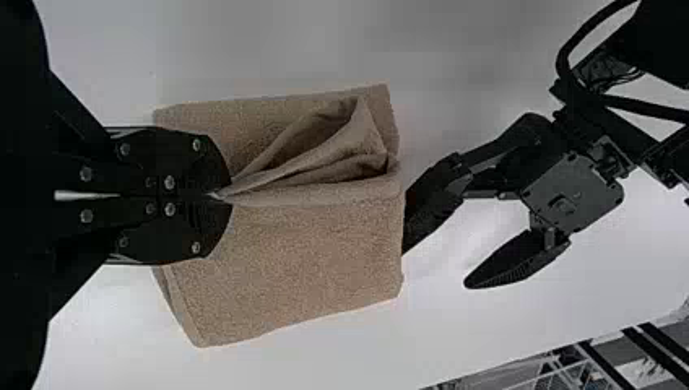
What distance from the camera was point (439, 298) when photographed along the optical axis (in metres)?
0.42

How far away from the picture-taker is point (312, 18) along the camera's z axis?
0.25m

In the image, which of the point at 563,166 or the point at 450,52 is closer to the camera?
the point at 563,166

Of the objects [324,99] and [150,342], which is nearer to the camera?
[324,99]

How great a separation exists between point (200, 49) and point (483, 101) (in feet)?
0.77

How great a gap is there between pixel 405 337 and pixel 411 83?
0.31m

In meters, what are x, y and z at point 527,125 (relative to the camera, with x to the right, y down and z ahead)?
(0.124, -0.047, 0.245)

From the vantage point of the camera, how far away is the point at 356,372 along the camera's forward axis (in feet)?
1.46

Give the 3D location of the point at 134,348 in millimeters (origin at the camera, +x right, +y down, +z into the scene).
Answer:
(-210, 151, 340)

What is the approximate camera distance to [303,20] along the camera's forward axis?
0.25m

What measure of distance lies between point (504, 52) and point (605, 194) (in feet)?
0.46

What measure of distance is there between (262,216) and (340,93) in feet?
0.38

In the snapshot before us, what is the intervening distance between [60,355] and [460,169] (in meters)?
0.39

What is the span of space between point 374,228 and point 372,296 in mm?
71

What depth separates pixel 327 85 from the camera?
27.0 cm

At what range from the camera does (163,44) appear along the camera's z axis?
231 millimetres

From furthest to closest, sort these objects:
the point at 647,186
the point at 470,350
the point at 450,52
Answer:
the point at 470,350 → the point at 647,186 → the point at 450,52

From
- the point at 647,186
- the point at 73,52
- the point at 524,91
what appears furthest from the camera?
the point at 647,186

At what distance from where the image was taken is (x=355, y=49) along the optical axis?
0.864 feet

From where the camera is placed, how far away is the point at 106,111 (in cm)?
24.0

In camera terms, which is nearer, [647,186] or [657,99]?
[657,99]

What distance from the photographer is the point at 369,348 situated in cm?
43.0

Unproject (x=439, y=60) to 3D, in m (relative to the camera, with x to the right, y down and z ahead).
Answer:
(0.072, -0.107, 0.284)
